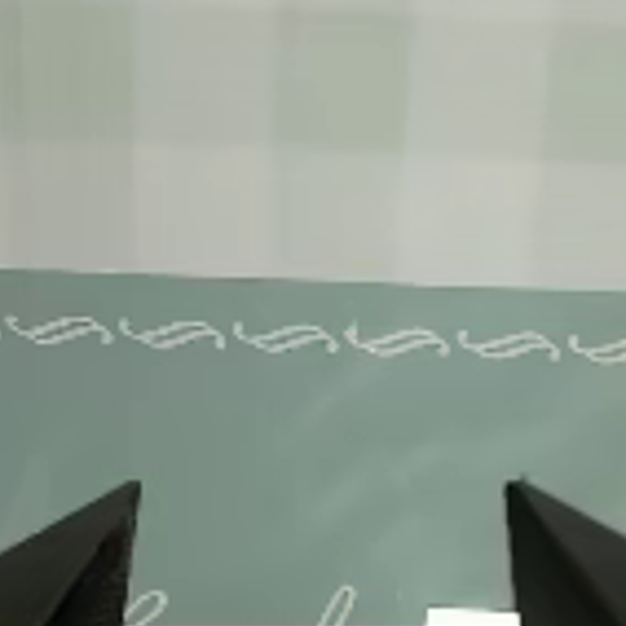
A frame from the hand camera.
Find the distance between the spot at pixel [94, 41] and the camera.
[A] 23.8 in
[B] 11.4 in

B

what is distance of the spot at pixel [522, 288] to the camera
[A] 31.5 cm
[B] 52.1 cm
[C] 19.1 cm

A

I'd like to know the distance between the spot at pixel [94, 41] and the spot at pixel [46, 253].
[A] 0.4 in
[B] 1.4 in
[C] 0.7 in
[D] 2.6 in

D

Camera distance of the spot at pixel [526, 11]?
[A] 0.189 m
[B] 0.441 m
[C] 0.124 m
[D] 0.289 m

D

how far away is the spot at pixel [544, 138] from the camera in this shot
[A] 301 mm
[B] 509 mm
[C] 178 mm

A

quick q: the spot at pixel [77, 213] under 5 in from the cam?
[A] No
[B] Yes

A

